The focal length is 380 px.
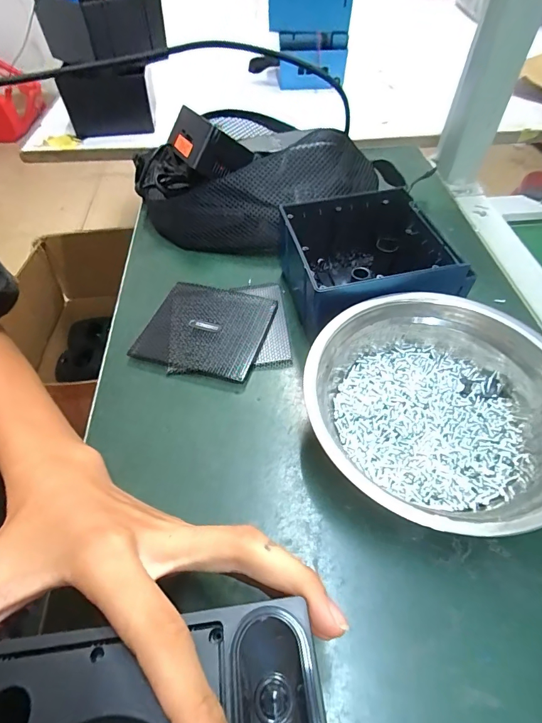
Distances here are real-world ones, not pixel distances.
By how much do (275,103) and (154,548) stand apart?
2.718 feet

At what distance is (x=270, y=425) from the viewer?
298mm

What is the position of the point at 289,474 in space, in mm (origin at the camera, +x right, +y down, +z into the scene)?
(13, 81, 271)

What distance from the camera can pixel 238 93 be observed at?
0.770m

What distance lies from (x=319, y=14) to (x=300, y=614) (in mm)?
828

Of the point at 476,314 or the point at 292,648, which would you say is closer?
the point at 292,648

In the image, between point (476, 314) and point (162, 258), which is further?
point (162, 258)

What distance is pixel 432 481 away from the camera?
0.813ft

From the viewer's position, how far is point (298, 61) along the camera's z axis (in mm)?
730

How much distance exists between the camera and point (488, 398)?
11.12 inches

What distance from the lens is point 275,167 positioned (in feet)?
1.299

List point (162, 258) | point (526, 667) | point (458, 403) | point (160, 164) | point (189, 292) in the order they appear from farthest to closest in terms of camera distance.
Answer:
1. point (160, 164)
2. point (162, 258)
3. point (189, 292)
4. point (458, 403)
5. point (526, 667)

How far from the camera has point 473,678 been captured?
198mm

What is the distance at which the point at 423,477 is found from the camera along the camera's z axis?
25.0 centimetres

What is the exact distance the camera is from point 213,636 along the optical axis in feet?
0.494

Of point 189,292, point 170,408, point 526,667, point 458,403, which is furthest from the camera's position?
point 189,292

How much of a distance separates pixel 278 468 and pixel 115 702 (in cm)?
15.7

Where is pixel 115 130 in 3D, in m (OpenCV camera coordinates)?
(-0.236, -0.348, 0.587)

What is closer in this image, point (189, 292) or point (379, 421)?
point (379, 421)

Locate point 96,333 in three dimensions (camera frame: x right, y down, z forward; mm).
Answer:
(-467, -73, 1028)

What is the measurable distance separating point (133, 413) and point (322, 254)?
0.246 metres

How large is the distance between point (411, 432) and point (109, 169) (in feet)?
6.887

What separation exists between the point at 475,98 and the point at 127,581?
606 millimetres
